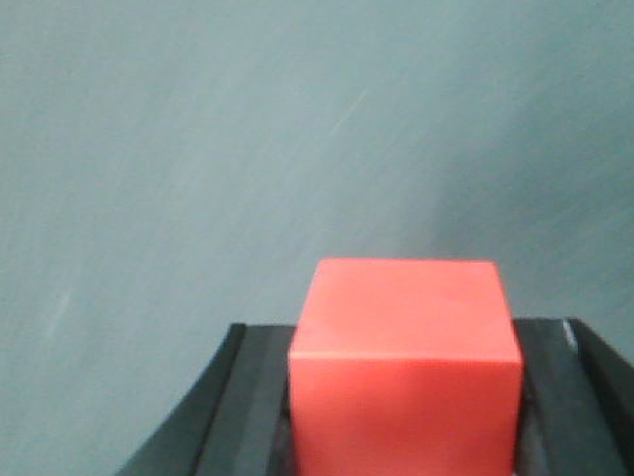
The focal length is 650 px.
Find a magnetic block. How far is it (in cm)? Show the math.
Position in the image: (407, 361)
Endpoints: (290, 392), (519, 392)
Apparent size = 519 - 290 = 229 px
True size: about 3.3 cm
Distance = focal length * true size / apparent size = 650 * 3.3 / 229 = 9.4 cm
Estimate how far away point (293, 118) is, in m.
0.26
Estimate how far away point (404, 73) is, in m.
0.26
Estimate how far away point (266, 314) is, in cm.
24.4
